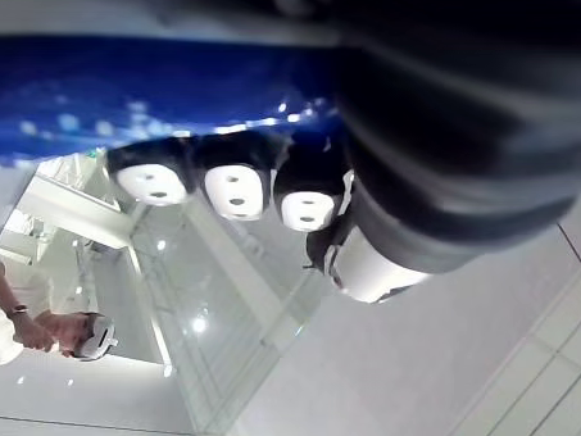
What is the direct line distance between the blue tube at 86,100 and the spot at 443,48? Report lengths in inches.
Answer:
approx. 2.2 inches
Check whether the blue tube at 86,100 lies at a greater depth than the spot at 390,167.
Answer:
no
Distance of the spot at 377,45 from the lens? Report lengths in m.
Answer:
approx. 0.072 meters
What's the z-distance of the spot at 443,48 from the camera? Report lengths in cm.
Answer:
approx. 6.5 centimeters
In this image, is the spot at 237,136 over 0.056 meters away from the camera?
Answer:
yes
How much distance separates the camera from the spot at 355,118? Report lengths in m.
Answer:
approx. 0.081 meters
